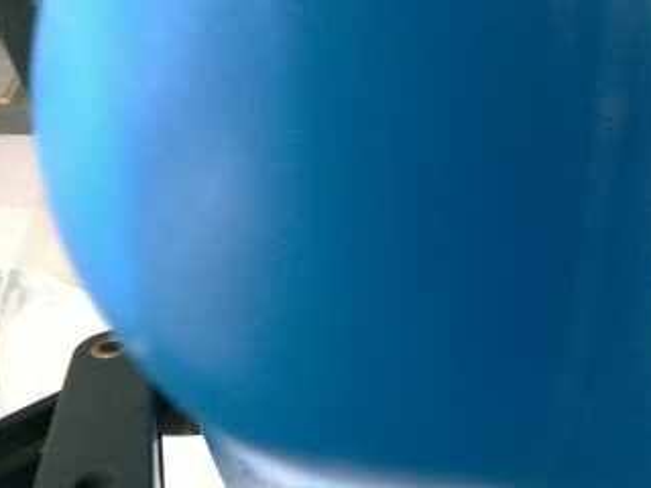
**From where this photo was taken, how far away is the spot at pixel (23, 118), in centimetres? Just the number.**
120.1

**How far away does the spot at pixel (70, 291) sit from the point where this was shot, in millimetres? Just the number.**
443

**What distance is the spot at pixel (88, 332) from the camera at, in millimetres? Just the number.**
412

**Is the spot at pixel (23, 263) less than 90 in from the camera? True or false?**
True

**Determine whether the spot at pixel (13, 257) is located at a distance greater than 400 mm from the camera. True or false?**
True

